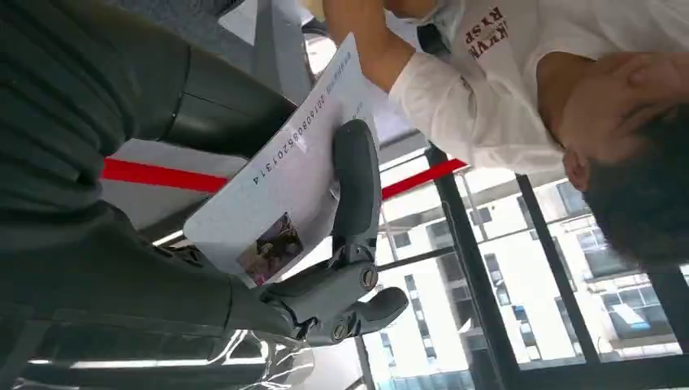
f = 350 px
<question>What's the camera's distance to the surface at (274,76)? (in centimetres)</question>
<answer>approximately 119.2 cm</answer>
